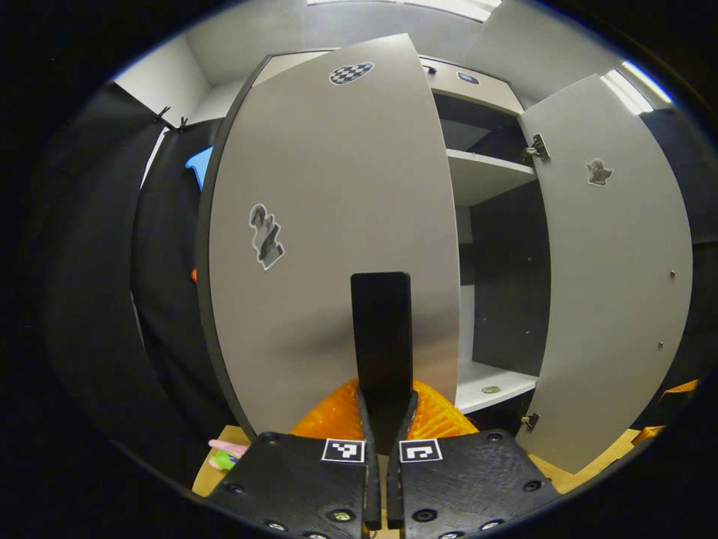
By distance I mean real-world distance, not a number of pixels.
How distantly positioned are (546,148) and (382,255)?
0.345 m

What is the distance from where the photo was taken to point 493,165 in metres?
0.276

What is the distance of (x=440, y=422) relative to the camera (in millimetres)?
81

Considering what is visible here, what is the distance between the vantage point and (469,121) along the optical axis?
1.122 feet

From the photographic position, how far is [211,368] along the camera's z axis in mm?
533

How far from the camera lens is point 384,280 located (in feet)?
0.396

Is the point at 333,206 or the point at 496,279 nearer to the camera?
the point at 333,206

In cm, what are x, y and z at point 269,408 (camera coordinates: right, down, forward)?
(-9.8, 16.0, 19.6)

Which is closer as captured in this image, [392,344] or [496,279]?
[392,344]

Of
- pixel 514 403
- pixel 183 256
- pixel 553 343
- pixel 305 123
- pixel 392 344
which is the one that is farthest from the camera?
pixel 183 256

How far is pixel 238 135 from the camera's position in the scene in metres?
0.194

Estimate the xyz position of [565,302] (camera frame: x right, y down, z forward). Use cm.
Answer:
(30.9, 5.7, 25.8)

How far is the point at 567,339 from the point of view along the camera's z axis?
24.7 centimetres

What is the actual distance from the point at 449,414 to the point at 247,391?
20.1 centimetres

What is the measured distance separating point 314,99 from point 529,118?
35.6 centimetres

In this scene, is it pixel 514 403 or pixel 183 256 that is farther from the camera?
pixel 183 256

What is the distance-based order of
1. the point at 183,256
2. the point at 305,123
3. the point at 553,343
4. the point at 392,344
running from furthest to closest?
the point at 183,256
the point at 553,343
the point at 305,123
the point at 392,344

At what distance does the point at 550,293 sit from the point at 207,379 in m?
0.852

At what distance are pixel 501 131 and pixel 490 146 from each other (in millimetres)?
53

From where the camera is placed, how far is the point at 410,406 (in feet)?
0.324

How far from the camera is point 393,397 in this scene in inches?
4.43

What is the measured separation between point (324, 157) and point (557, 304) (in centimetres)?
39.3

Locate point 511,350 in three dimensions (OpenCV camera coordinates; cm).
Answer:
(31.4, 19.5, 40.0)
